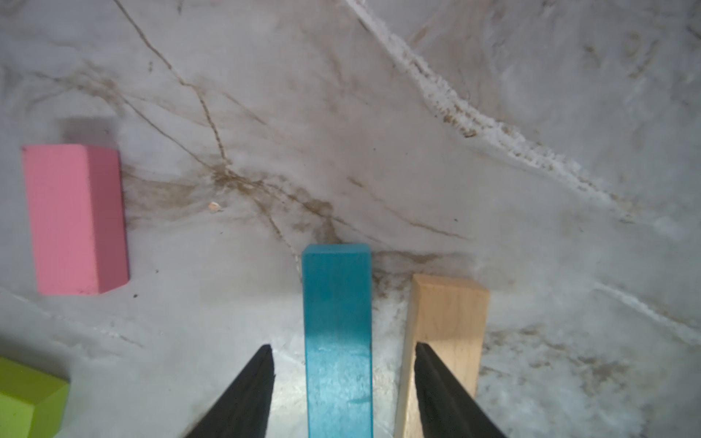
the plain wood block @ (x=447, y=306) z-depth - 4.1 inches
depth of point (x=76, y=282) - 4.2 inches
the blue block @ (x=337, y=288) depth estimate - 4.0 inches
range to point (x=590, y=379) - 4.7 inches
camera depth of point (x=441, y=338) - 4.1 inches
